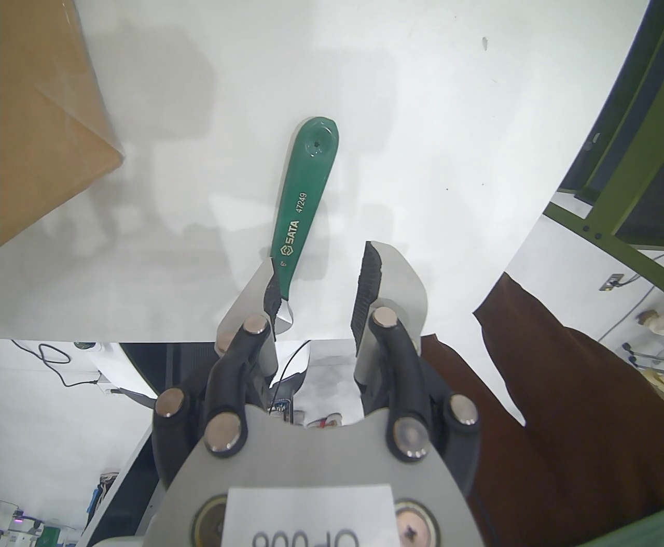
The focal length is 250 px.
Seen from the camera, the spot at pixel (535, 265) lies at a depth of 109.1 centimeters.
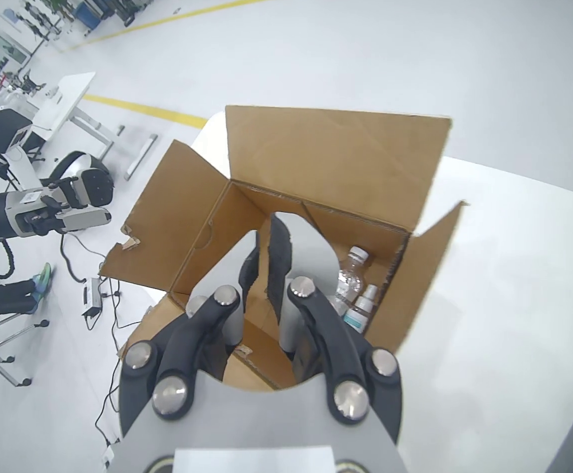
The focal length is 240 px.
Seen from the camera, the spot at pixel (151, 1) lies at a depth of 316.3 centimeters.
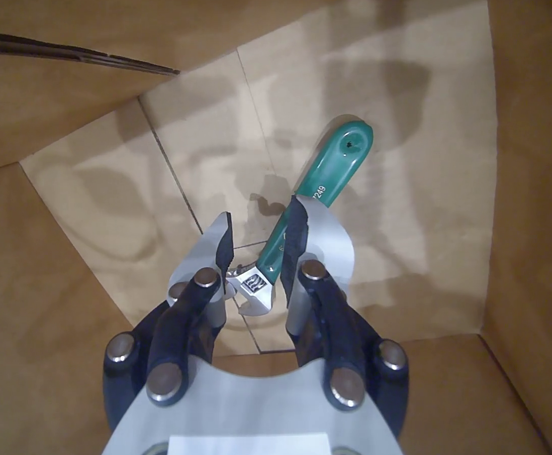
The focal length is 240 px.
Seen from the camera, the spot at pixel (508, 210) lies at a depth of 12.4 centimeters.
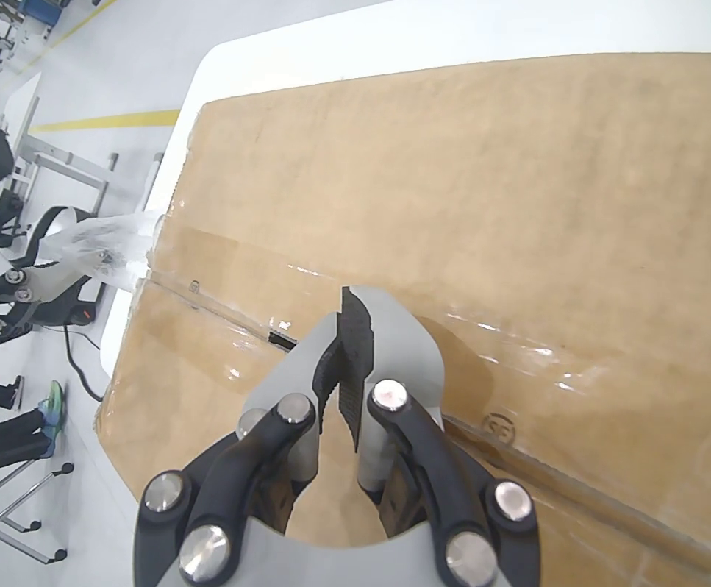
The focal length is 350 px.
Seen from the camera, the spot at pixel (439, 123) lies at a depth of 12.8 centimeters.
